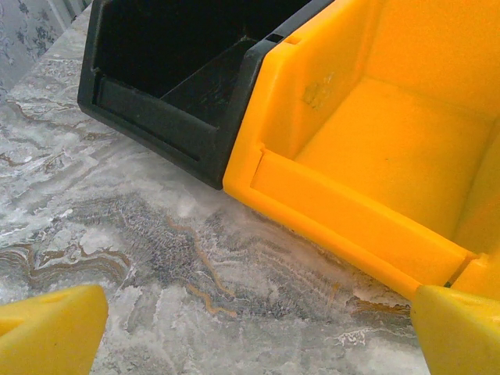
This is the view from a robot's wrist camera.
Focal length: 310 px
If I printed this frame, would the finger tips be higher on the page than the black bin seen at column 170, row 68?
no
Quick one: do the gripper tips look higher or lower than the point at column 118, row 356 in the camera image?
higher
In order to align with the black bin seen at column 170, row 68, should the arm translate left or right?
left
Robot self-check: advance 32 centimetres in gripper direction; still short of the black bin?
no
